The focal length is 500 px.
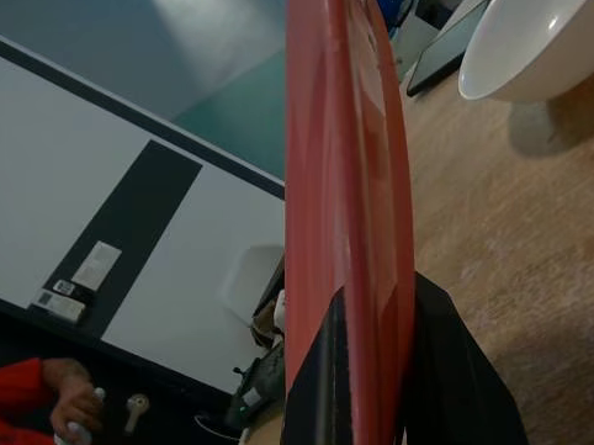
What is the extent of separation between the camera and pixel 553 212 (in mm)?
264

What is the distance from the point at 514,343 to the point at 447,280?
0.102m

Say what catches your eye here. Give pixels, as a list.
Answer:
- white bowl (563,15)

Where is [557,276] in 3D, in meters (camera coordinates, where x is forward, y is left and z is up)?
(0.236, -0.126, -0.027)

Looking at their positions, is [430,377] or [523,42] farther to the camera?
[523,42]

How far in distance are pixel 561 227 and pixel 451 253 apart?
0.112m

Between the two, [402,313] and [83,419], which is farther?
[83,419]

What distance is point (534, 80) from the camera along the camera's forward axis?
11.05 inches

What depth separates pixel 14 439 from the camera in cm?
96.6

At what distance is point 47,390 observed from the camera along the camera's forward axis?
1.052 m

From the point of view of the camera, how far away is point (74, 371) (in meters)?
1.032

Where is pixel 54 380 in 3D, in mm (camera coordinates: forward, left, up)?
(1034, 478, -315)

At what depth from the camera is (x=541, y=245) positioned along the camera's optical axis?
26.1cm

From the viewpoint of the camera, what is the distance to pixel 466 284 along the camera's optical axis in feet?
1.040

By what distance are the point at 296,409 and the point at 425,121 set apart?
55.8cm

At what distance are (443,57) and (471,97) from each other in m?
0.314

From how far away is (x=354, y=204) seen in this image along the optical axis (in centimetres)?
6.5
